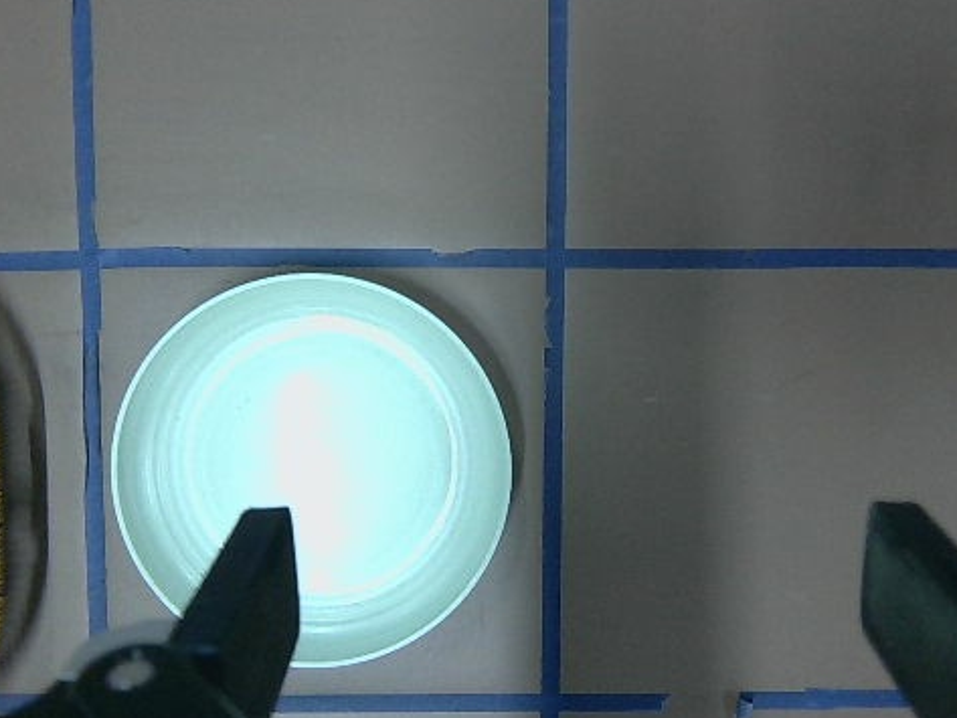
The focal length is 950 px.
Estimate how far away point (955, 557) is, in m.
0.127
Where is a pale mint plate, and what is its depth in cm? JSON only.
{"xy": [312, 468], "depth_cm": 48.6}
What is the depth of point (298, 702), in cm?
50.3
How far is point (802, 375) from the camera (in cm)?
49.4
